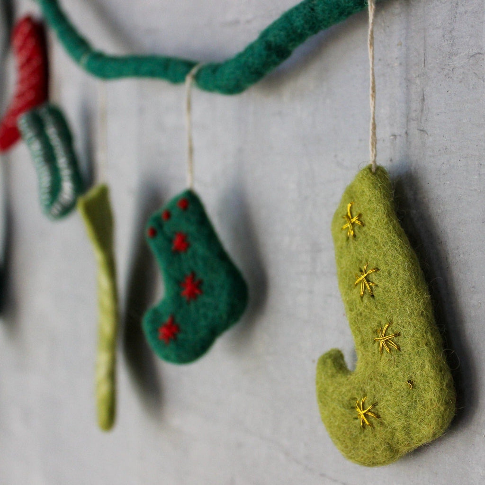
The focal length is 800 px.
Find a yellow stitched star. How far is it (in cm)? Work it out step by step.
Location: (351, 221)
Edges: (351, 202), (351, 236)
Size in pixels = 236 - 202 = 34 px
Actual size: about 1.1 cm
Depth = focal length * actual size / size in pixels = 800 * 1.1 / 34 = 25.9 cm
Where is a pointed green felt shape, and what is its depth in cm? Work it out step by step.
Location: (413, 327)
Edges: (369, 166), (391, 460)
Size in pixels = sqrt((391 - 369)^2 + (460 - 166)^2) = 295 px
Actual size: about 9.8 cm
Depth = focal length * actual size / size in pixels = 800 * 9.8 / 295 = 26.6 cm
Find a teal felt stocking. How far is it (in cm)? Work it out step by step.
Location: (191, 282)
Edges: (186, 191), (194, 360)
Size in pixels = sqrt((194 - 186)^2 + (360 - 191)^2) = 169 px
Actual size: about 7.2 cm
Depth = focal length * actual size / size in pixels = 800 * 7.2 / 169 = 34.1 cm
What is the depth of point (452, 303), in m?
0.27
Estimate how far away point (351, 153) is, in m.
0.30
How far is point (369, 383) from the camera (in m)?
0.27
